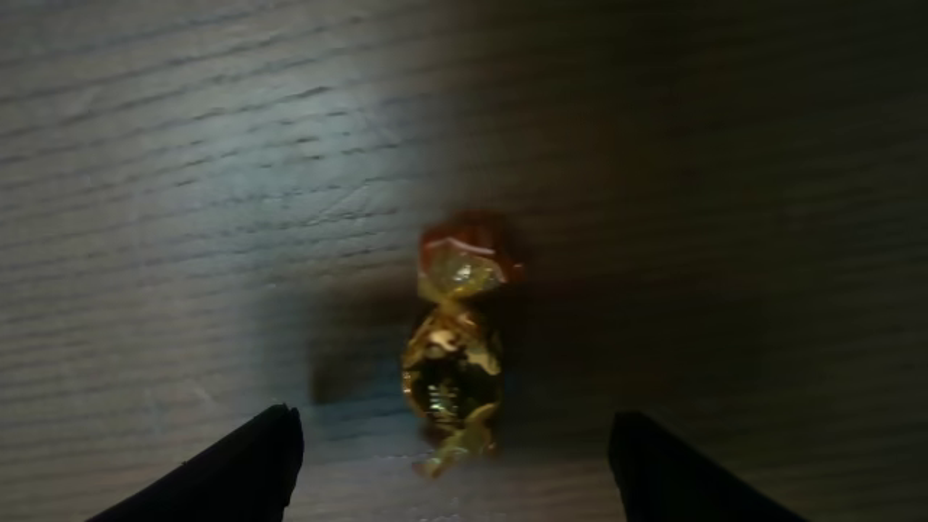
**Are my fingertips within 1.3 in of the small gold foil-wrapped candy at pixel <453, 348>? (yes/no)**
Yes

